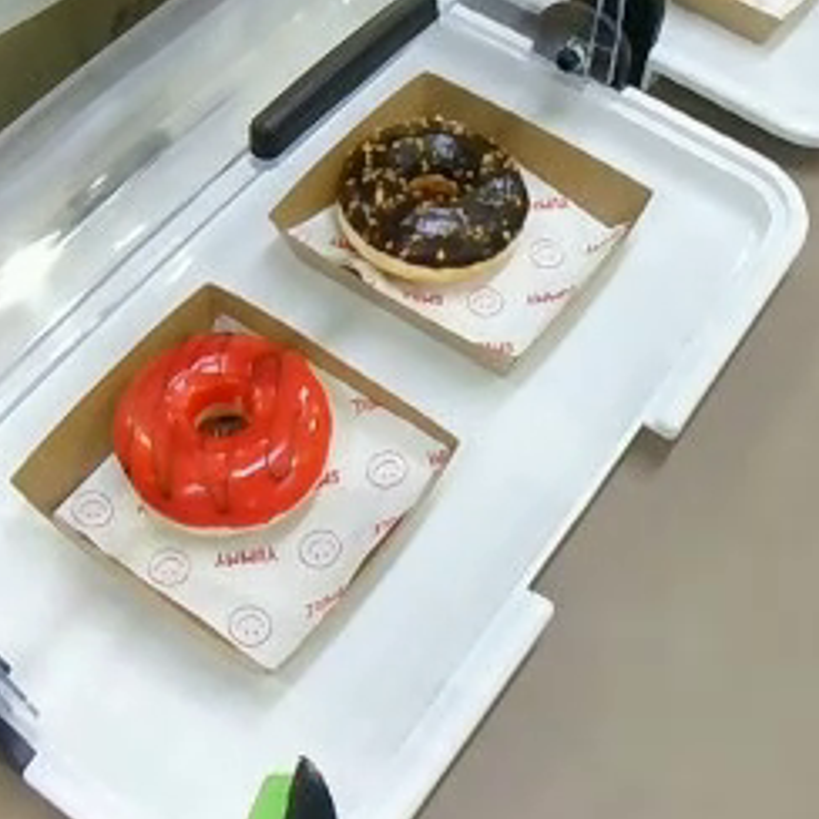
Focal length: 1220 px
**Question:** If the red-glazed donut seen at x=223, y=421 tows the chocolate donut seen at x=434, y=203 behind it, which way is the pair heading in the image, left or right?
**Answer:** Left

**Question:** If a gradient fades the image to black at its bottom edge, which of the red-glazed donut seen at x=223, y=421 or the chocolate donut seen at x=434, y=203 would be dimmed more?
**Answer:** The red-glazed donut

